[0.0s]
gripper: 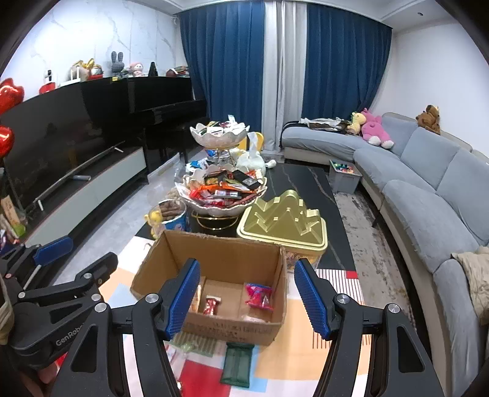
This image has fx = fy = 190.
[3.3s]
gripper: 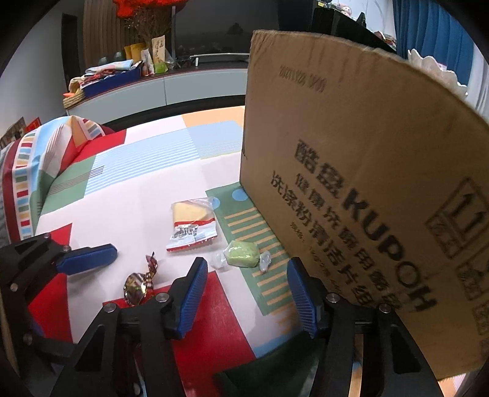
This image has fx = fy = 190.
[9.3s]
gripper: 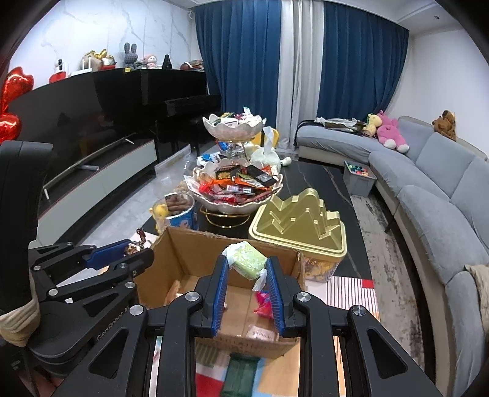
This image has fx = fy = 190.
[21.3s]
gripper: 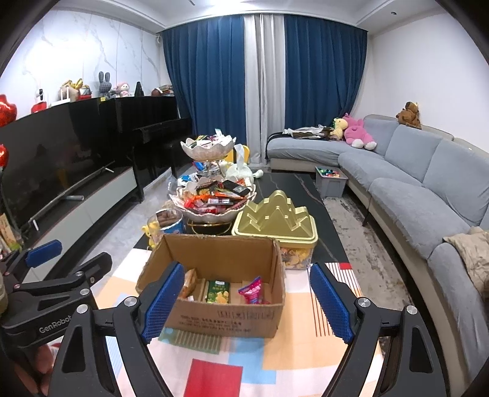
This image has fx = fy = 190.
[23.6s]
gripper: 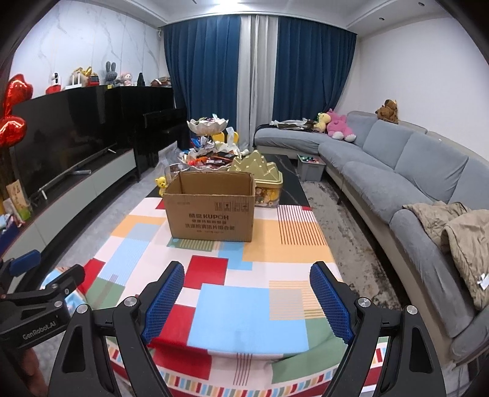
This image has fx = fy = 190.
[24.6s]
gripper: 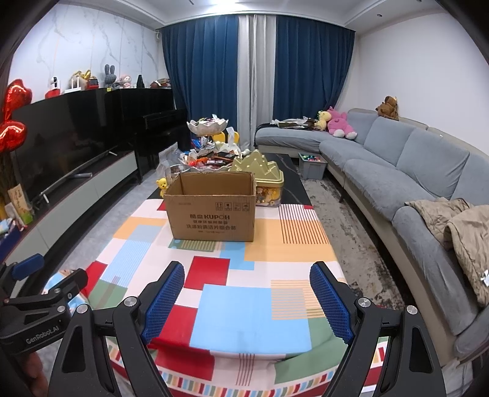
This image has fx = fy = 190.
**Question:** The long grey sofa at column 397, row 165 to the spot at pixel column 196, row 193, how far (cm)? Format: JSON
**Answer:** {"value_cm": 171.5}

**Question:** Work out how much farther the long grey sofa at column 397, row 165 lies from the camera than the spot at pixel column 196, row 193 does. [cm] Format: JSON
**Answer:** {"value_cm": 67.9}

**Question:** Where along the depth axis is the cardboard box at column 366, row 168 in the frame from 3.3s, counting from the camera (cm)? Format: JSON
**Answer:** {"value_cm": 5.9}

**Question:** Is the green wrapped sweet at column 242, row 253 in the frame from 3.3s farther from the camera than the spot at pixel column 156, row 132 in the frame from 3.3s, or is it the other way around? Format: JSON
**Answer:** {"value": "spot at pixel column 156, row 132 in the frame from 3.3s"}

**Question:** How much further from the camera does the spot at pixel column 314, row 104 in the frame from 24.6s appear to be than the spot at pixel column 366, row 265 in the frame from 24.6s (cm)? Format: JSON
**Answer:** {"value_cm": 154.9}

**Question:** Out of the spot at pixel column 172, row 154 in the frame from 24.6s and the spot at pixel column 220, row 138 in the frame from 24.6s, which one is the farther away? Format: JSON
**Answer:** {"value": "spot at pixel column 220, row 138 in the frame from 24.6s"}

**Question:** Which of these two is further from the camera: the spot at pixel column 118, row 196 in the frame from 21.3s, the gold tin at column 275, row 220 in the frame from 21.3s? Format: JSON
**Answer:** {"value": "spot at pixel column 118, row 196 in the frame from 21.3s"}

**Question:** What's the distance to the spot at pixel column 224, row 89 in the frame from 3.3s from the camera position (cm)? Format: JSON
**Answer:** {"value_cm": 103.4}

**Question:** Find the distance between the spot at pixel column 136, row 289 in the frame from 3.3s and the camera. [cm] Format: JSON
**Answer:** {"value_cm": 10.6}

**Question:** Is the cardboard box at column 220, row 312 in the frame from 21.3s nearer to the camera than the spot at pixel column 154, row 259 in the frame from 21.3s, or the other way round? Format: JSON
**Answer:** {"value": "cardboard box at column 220, row 312 in the frame from 21.3s"}

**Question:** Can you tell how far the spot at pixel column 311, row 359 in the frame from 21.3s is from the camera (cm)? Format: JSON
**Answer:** {"value_cm": 25.9}

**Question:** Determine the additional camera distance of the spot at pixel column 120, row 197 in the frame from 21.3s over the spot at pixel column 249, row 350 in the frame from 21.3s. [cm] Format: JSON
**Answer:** {"value_cm": 110.1}

